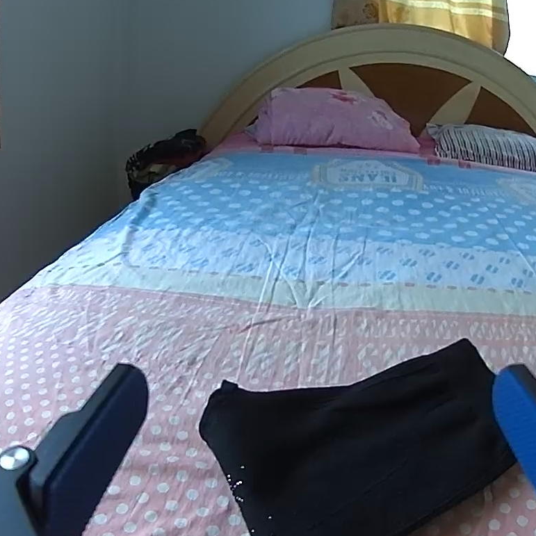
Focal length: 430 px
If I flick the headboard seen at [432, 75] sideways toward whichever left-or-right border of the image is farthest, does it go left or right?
left
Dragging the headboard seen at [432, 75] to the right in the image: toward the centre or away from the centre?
away from the centre
